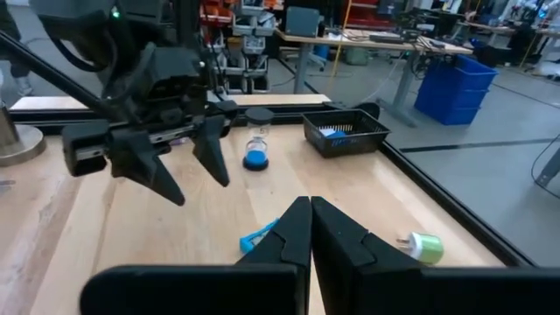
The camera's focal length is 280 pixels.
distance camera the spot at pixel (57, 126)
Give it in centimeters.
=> 50.5
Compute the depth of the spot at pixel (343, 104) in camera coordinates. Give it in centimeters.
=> 73.7
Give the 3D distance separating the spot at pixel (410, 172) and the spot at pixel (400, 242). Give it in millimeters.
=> 187
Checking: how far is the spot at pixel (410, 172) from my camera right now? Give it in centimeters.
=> 52.7
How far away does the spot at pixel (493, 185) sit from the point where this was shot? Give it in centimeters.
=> 211.8
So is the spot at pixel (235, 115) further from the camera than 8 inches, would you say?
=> Yes.
